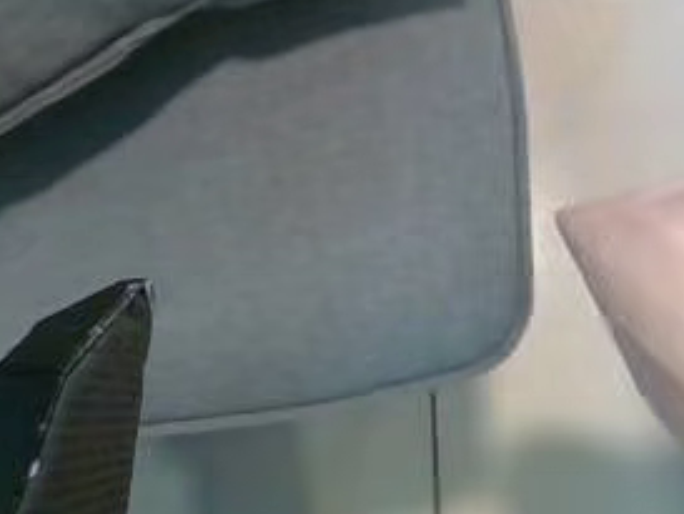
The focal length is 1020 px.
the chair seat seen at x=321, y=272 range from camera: 361 millimetres
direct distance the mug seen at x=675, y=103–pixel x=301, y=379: Mug not visible
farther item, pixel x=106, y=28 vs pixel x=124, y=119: Pixel x=124, y=119
